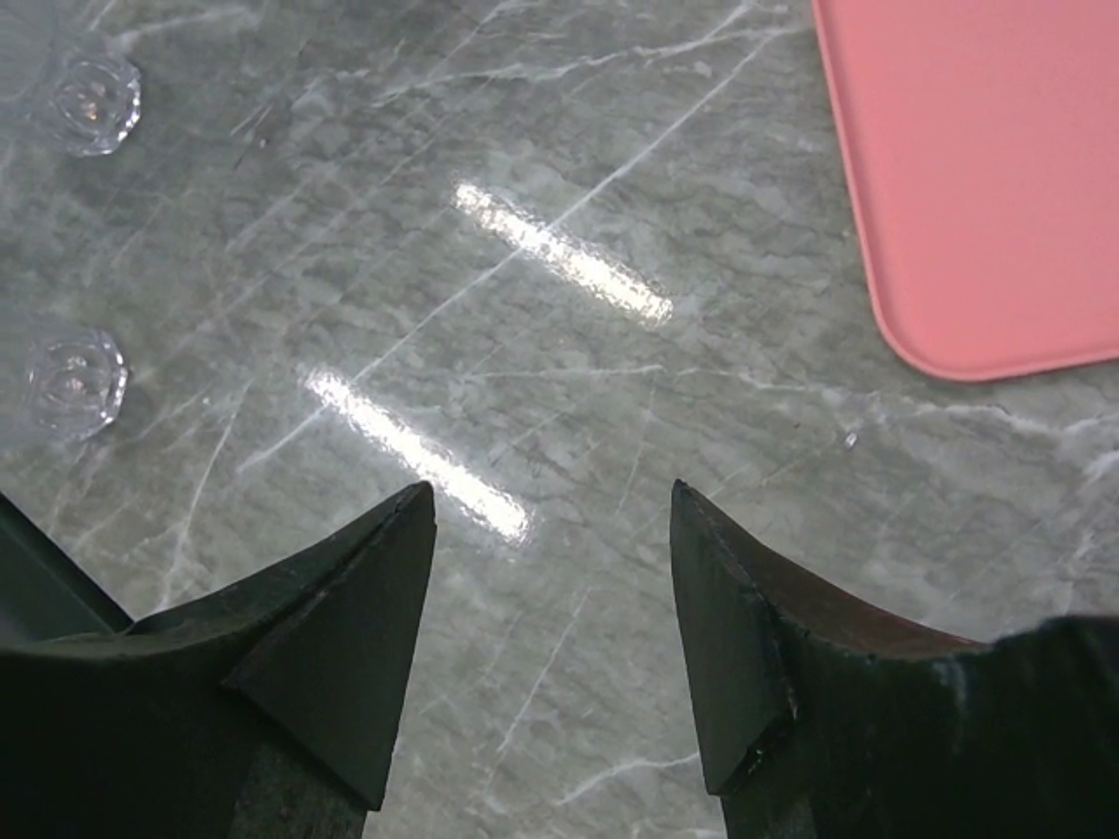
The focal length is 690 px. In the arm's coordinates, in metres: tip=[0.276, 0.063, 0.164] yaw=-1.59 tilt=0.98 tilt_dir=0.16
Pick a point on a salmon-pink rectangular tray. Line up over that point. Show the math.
Salmon-pink rectangular tray: pixel (976, 105)
Where the gripper would land: (658, 486)
Error right in the picture ~ 0.129 m
Error up in the picture ~ 0.151 m
Picture right, in the arm's axes = (cos(yaw), sin(yaw)) = (cos(-1.59), sin(-1.59)) = (-0.019, -1.000)
Picture up, in the arm's axes = (-sin(yaw), cos(yaw)) = (1.000, -0.019)
Move = error right * picture right + error up * picture up = 0.129 * (-0.019, -1.000) + 0.151 * (1.000, -0.019) = (0.149, -0.132) m
Target = tip + move = (0.276, 0.063) + (0.149, -0.132) = (0.425, -0.069) m
Length of the move = sqrt(0.149**2 + (-0.132)**2) = 0.199 m
Lined up to begin with (within 0.02 m)? 0.199 >= 0.02, so no
